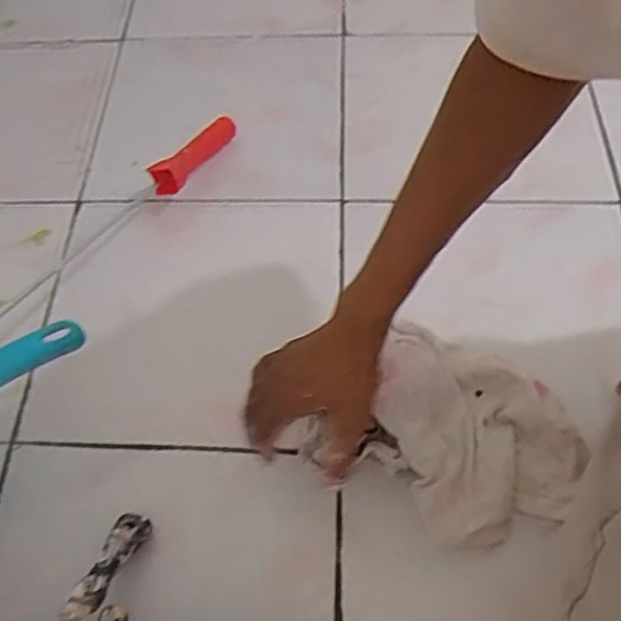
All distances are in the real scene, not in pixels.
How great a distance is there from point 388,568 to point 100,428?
0.29 metres

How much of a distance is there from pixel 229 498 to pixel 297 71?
571mm

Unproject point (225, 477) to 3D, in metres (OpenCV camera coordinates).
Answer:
(-0.076, 0.147, 0.584)

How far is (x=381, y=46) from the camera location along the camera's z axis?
947mm

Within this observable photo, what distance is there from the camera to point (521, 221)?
2.484ft

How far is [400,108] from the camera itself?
87.2 centimetres

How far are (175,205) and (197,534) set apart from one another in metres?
0.38

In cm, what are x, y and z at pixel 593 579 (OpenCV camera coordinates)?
(16.3, 15.6, 38.9)

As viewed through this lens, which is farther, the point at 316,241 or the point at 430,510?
the point at 316,241

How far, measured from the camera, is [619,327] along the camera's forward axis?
67.6 centimetres

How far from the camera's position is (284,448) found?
596mm

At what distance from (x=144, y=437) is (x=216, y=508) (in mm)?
98

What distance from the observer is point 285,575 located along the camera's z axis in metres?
0.54

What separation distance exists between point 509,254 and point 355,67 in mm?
347

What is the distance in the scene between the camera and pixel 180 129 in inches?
33.48

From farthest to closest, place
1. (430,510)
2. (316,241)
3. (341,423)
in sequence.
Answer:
(316,241) > (430,510) > (341,423)

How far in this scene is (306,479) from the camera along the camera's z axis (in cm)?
57.1

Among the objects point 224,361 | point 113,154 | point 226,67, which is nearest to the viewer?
point 224,361

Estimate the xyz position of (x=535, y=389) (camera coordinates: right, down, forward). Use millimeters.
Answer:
(199, 71, 609)

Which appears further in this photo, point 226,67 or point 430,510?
point 226,67

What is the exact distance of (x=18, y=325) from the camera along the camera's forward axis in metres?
0.70

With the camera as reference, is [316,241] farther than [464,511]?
Yes

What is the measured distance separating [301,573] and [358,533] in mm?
66
